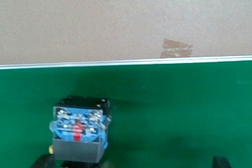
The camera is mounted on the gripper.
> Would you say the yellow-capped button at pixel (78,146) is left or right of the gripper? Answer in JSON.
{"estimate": "left"}
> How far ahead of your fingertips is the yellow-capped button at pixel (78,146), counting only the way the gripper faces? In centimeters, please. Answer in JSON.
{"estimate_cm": 1.0}
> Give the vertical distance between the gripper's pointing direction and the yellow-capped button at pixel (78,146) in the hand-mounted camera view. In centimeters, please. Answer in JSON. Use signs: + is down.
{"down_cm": -0.7}
